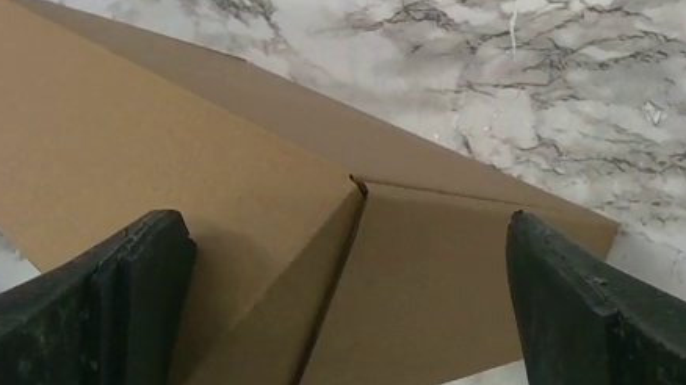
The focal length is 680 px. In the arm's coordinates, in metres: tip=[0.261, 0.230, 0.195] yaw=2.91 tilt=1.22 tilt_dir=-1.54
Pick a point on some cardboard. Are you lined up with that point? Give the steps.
Cardboard: at (91, 121)
Spot straight below the gripper: (358, 228)
Gap right in the picture ≈ -0.086 m
Gap up in the picture ≈ 0.036 m
Picture right, in the arm's axes = (cos(yaw), sin(yaw)) = (cos(2.91), sin(2.91)) = (-0.973, 0.230)
Picture up, in the arm's axes = (-sin(yaw), cos(yaw)) = (-0.230, -0.973)
Move = gap right × picture right + gap up × picture up = -0.086 × (-0.973, 0.230) + 0.036 × (-0.230, -0.973) = (0.075, -0.055) m
New position = tip + move = (0.261, 0.230) + (0.075, -0.055) = (0.336, 0.175) m
Distance to move = √(0.075² + (-0.055)²) = 0.093 m
Lined up (within 0.02 m)? 0.093 ≥ 0.02, so no
